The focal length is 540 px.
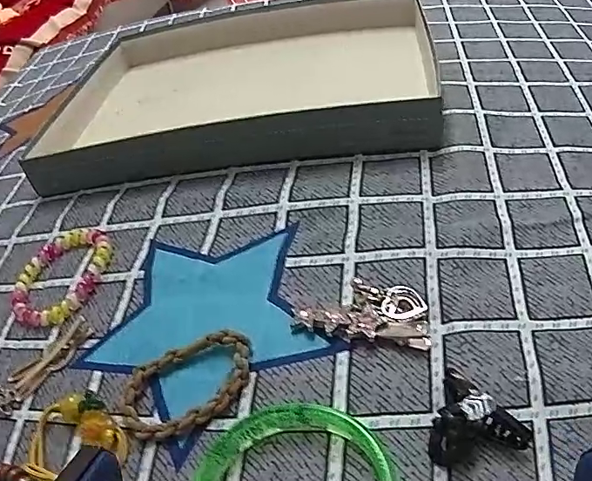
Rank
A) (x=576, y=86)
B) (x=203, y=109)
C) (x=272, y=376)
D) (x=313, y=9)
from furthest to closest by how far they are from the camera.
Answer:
(x=313, y=9)
(x=203, y=109)
(x=576, y=86)
(x=272, y=376)

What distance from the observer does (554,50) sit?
389mm

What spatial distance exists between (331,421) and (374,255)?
3.75 inches

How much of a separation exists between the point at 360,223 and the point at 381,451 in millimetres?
131

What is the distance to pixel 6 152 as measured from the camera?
1.466ft

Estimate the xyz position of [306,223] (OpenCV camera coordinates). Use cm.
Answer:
(0.6, -0.9, 28.5)

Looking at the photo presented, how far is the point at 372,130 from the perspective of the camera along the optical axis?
306 mm

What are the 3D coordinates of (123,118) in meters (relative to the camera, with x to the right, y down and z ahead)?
(-0.143, -0.102, 0.422)

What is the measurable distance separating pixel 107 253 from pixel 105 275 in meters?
0.015

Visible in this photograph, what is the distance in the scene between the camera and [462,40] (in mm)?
420

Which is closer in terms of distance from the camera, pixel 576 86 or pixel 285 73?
pixel 576 86

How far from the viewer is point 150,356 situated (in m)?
0.241

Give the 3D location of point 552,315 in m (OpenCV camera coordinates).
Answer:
(0.111, 0.031, 0.212)

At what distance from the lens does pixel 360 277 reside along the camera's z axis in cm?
24.8

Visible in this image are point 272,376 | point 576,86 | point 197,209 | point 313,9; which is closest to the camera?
point 272,376

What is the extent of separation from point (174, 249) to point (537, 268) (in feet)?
0.619

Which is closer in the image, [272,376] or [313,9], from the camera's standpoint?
[272,376]

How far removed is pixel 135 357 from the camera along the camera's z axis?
243mm

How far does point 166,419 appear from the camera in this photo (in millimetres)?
214

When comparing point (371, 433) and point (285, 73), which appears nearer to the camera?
point (371, 433)

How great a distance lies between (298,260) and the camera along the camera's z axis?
26.3 centimetres

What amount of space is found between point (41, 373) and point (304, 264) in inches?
5.75

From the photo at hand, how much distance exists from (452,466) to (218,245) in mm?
168
